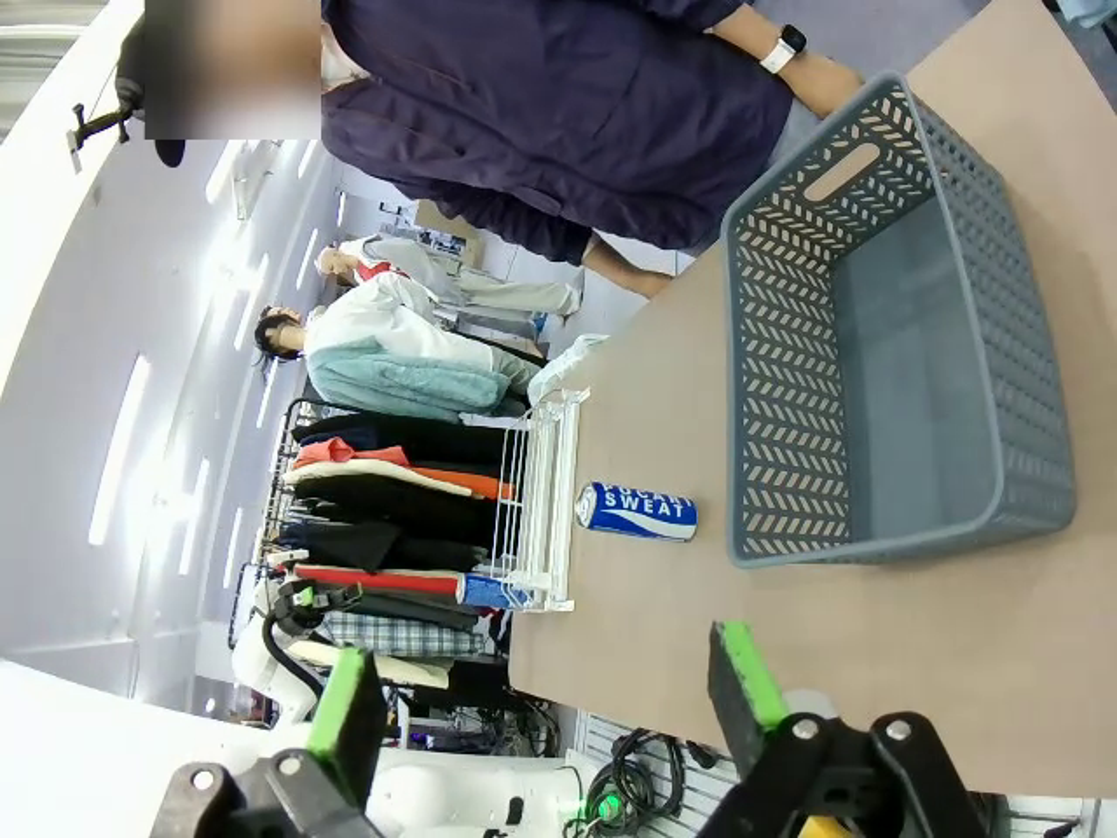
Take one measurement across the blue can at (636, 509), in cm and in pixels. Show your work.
True span ≈ 5.0 cm
Edge pixels: (633, 535), (639, 491)
Apparent span = √((639 - 633)² + (535 - 491)²) = 44 px
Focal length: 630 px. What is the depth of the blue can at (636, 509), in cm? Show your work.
Depth = focal length × true span / apparent span = 630 × 5.0 / 44 = 71.6 cm
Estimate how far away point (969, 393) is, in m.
0.388
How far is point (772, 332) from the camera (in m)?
0.498
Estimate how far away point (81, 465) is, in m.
2.412
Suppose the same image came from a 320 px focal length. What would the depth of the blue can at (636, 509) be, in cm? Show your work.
Depth = focal length × true span / apparent span = 320 × 5.0 / 44 = 36.4 cm
